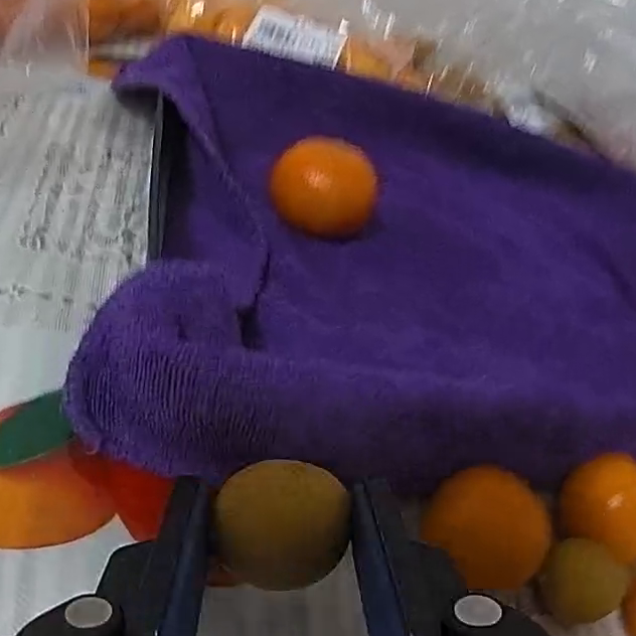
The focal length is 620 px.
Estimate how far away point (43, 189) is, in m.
0.21
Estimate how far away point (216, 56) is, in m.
0.26
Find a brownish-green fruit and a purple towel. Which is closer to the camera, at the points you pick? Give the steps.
Brownish-green fruit: pixel (281, 517), depth ≈ 10.8 cm
Purple towel: pixel (482, 326), depth ≈ 22.3 cm
Compare the depths: 10.8 < 22.3
Closer to the camera: brownish-green fruit
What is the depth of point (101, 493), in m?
0.14
